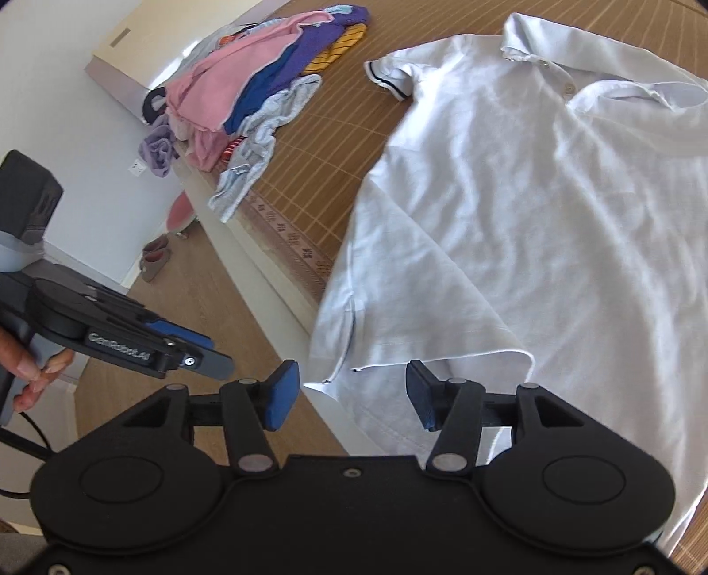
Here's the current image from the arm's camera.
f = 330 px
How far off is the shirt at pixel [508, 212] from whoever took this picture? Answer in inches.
about 9.4 in
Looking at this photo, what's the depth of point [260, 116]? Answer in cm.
about 50.7 cm
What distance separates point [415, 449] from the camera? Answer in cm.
about 20.5 cm
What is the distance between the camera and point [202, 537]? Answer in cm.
about 3.7 cm
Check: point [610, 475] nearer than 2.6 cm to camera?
no
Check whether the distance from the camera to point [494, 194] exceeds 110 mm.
yes
